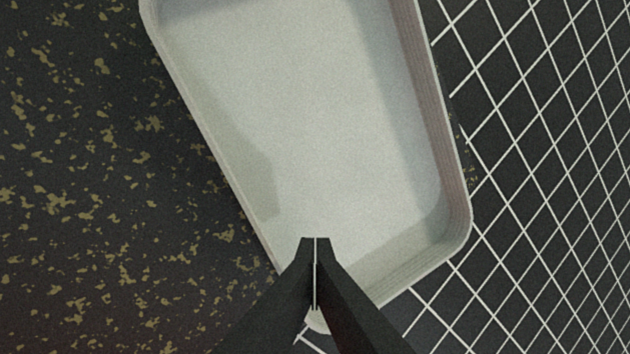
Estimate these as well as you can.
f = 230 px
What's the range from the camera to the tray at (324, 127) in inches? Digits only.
5.3
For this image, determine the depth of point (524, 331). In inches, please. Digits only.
9.0
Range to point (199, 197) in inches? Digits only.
4.8
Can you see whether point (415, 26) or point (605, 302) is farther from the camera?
point (605, 302)
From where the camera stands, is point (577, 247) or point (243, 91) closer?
point (243, 91)
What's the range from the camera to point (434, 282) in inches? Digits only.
7.2
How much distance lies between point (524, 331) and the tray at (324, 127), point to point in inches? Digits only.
11.3
